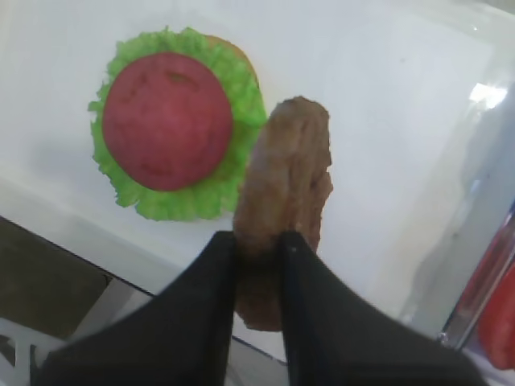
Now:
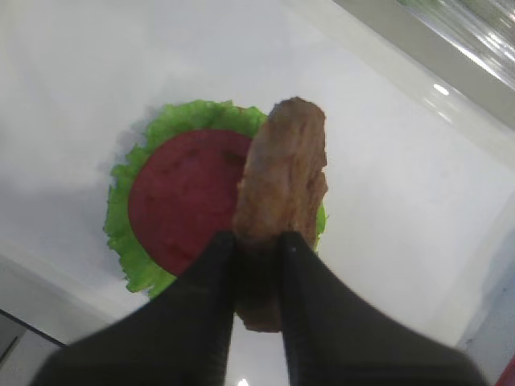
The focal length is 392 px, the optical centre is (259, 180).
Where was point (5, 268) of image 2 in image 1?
[39, 199]
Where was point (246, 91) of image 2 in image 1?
[194, 19]
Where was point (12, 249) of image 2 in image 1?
[41, 185]
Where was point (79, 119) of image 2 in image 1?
[68, 73]
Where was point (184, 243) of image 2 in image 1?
[151, 159]
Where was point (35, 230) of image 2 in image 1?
[54, 168]
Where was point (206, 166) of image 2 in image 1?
[156, 89]
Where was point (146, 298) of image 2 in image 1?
[143, 215]
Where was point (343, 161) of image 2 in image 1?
[295, 67]
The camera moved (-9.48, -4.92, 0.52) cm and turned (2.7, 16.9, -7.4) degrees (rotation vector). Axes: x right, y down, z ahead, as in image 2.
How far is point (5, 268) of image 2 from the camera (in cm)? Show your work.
Match in image 1: (39, 199)
Lens distortion: small
Without the rotation = (39, 199) rotated by (-2.7, -16.9, 7.4) degrees = (-152, 180)
Parallax in x = -152 − 5 = -157 px
Pixels from centre = -152 − 259 = -411 px
Depth = (focal length × move right − pixels from centre × move ahead) ÷ parallax = (392 × (-9.48) − (-411) × 0.52) ÷ (-157) = (-3716.16 − (-213.72)) ÷ (-157) = -3502.44 ÷ (-157) = 22.3 cm
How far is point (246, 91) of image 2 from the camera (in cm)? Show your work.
Match in image 1: (194, 19)
Lens distortion: small
Without the rotation = (194, 19) rotated by (-2.7, -16.9, 7.4) degrees = (91, 12)
Parallax in x = 91 − 246 = -155 px
Pixels from centre = 91 − 259 = -168 px
Depth = (focal length × move right − pixels from centre × move ahead) ÷ parallax = (392 × (-9.48) − (-168) × 0.52) ÷ (-155) = (-3716.16 − (-87.36)) ÷ (-155) = -3628.8 ÷ (-155) = 23.4 cm
